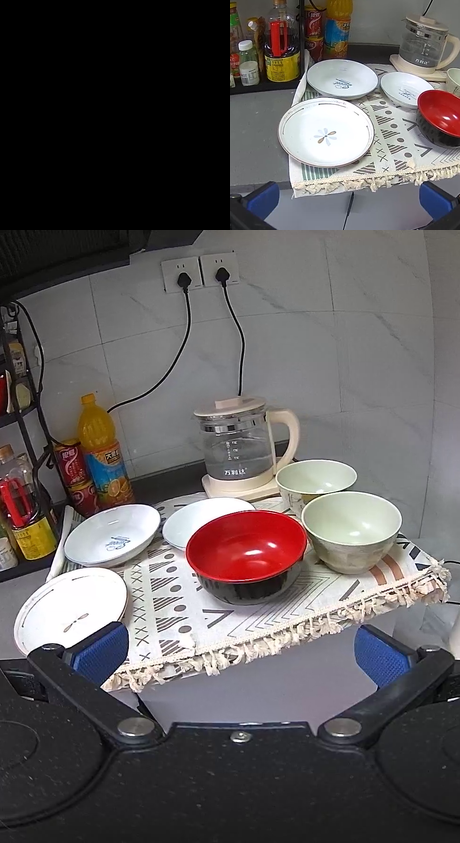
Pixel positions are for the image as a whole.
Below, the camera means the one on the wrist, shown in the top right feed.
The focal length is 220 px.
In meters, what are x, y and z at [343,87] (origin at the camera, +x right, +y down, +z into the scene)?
(-0.004, -0.079, 0.611)

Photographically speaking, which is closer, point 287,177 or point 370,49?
point 287,177

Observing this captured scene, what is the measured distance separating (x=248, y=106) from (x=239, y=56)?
142 millimetres

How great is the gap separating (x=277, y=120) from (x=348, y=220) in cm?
36.7

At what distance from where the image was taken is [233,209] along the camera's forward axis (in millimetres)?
76

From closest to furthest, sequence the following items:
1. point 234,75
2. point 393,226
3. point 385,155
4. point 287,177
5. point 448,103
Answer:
point 287,177, point 385,155, point 448,103, point 234,75, point 393,226

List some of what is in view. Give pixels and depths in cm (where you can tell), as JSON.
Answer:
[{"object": "glass kettle", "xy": [427, 45]}, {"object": "woven cloth", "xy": [398, 147], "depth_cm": 46.1}, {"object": "lacquer-smooth red bowl", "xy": [447, 118], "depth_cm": 51.5}, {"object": "flower plate", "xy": [326, 132], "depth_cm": 46.5}, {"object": "white deep plate", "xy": [342, 79], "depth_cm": 64.1}, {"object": "smaller white dish", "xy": [402, 89], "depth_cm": 63.0}]

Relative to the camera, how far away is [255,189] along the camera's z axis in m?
0.370

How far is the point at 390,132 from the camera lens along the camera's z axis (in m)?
0.493

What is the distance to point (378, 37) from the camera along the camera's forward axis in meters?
0.775

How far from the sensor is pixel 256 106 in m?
0.525

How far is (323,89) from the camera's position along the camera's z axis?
58.6 cm

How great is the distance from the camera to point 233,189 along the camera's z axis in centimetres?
35.7

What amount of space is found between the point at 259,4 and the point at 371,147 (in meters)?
0.547

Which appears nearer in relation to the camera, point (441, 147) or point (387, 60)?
point (441, 147)

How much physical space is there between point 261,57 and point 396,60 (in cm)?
45.3

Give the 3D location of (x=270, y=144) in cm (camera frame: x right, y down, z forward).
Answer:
(-15.9, 6.2, 43.8)

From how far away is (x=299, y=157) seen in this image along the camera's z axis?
0.396 metres
